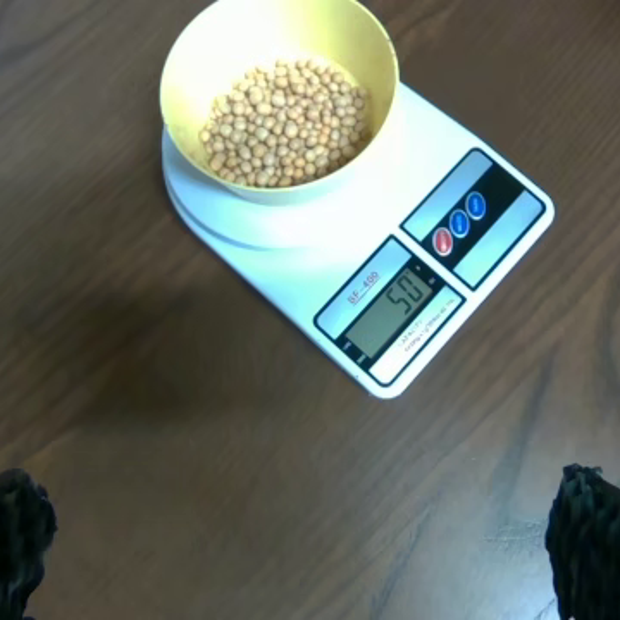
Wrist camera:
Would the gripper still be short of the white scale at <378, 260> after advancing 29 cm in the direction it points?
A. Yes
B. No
B.
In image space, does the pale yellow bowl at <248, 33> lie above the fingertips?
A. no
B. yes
B.
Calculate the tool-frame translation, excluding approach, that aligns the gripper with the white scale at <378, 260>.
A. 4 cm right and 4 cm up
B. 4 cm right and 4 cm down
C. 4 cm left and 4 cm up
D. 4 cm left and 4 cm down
B.
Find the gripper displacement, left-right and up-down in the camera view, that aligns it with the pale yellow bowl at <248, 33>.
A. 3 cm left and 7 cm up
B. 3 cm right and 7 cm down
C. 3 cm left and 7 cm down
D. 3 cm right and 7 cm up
A.
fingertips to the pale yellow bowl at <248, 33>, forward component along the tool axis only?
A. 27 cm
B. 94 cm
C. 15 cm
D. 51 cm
A.
